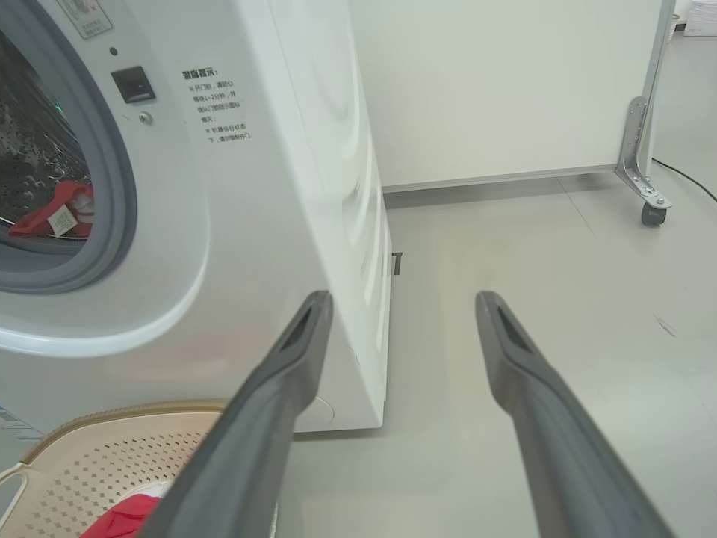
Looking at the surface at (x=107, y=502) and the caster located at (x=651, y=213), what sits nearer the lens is the surface at (x=107, y=502).
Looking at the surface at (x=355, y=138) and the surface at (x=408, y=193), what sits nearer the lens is the surface at (x=355, y=138).
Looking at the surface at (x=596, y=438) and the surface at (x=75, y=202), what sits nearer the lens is the surface at (x=596, y=438).
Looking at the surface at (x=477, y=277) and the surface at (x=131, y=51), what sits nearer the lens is the surface at (x=131, y=51).
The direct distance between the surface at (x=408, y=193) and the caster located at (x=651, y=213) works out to 556 millimetres.
